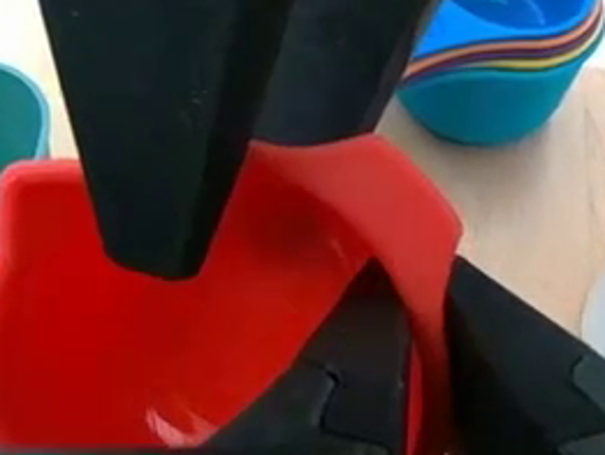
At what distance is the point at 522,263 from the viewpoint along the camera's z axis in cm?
29.2

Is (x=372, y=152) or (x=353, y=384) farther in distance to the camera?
(x=372, y=152)

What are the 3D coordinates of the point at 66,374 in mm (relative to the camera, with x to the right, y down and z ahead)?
(-36, 22, 118)

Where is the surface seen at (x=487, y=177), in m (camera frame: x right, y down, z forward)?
(0.080, -0.022, 0.314)

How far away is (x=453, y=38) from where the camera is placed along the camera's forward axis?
0.843 feet

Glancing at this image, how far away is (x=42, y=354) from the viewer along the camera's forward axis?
11.7 cm

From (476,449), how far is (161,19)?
0.192 ft

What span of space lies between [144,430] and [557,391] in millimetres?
77

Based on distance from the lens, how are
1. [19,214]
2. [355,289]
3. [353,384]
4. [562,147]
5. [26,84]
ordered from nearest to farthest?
[353,384] < [355,289] < [19,214] < [26,84] < [562,147]

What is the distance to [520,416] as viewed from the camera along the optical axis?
0.069 metres

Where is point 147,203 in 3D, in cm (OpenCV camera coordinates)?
(-1.8, -0.3, 9.1)

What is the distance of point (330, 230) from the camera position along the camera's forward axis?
0.349 feet

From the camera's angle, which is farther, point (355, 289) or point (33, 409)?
point (33, 409)

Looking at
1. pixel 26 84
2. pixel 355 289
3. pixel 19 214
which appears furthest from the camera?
pixel 26 84

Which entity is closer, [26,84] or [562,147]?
[26,84]

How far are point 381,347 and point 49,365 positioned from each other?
0.063 metres

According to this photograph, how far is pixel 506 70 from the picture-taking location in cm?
26.5

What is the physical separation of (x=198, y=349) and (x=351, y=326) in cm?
4.7

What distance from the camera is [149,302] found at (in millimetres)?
119

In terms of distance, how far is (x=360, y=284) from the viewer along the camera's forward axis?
0.304 feet

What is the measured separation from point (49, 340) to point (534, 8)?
0.807 feet

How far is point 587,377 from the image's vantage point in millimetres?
68

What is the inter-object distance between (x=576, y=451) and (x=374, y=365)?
2.0 centimetres
